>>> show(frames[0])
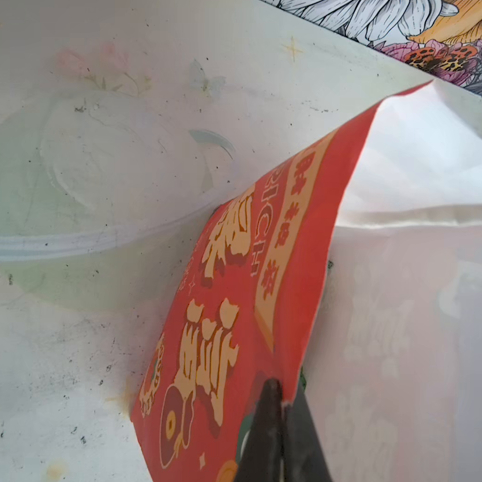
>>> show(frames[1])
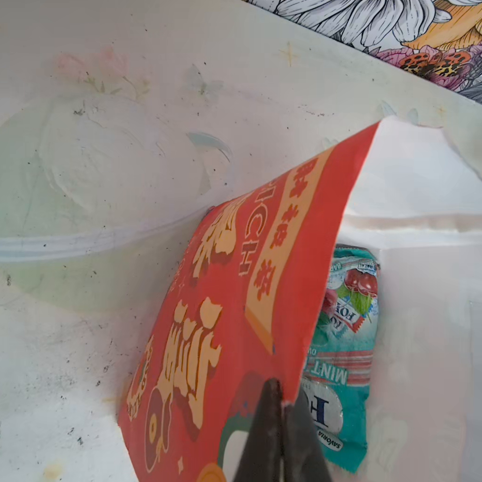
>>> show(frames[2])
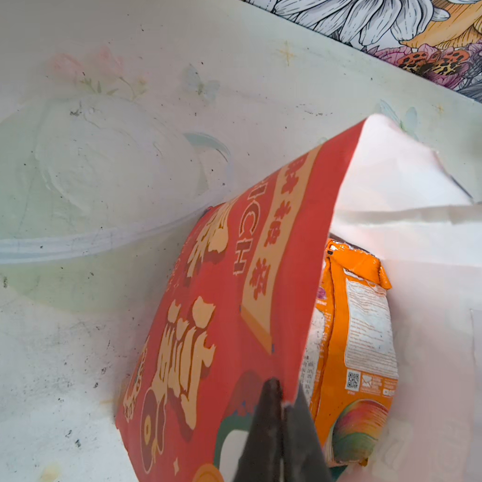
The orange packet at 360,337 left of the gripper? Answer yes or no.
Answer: No.
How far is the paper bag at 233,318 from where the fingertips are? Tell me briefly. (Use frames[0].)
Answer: 5.0 cm.
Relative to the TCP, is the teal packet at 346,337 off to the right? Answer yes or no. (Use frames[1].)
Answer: Yes.
